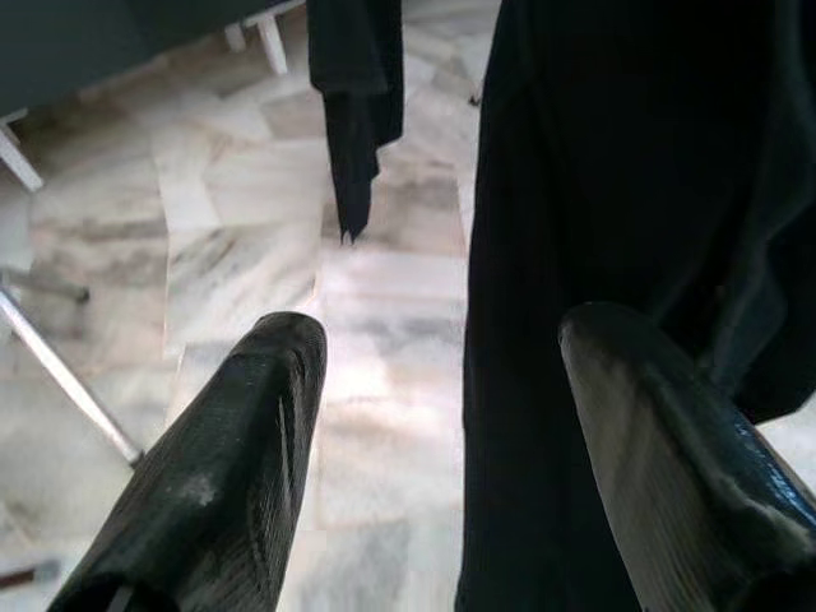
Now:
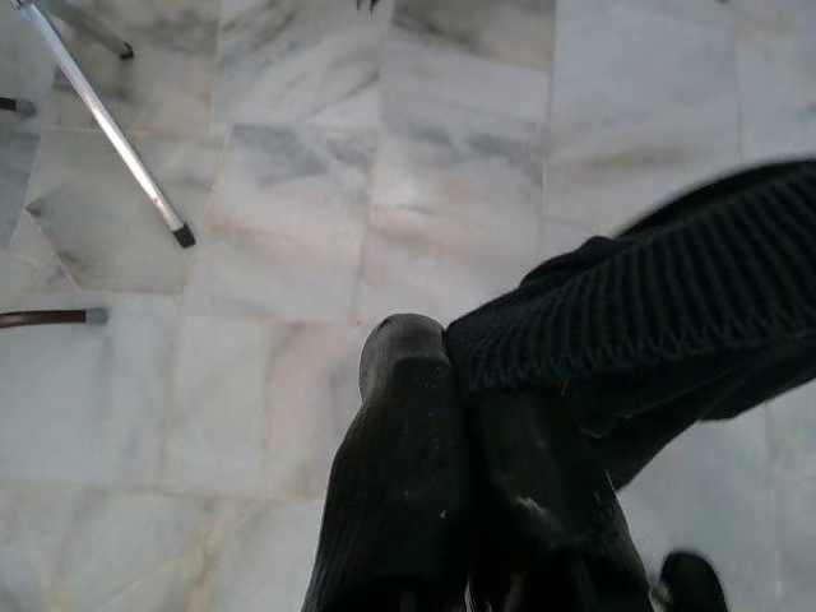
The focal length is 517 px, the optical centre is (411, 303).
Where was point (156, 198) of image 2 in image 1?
[111, 431]
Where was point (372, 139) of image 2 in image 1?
hidden
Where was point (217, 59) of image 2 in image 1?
[167, 288]
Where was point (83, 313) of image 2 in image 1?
[32, 573]
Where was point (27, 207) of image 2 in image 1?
out of view
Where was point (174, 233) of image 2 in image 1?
[130, 465]
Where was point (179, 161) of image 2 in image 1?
[133, 389]
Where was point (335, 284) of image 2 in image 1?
hidden
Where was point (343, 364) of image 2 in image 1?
[313, 574]
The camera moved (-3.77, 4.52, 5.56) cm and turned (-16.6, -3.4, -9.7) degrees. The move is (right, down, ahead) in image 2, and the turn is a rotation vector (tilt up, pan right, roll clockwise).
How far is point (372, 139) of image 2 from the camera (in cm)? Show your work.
In image 1: hidden, so can't triangulate
Depth ≈ 85.2 cm
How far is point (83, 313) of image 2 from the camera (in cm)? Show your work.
In image 1: (32, 573)
Lens distortion: small
Without the rotation = (32, 573) rotated by (16.6, 3.4, 9.7) degrees = (82, 342)
Shift in y = 342 - 313 = 29 px
Pixels from centre = 342 - 303 = 39 px
Depth = (focal length * move down - pixels from centre * move ahead) / shift = (517 * 4.52 - 39 * 5.56) / 29 = (2336.84 - 216.84) / 29 = 2120 / 29 = 73.1 cm
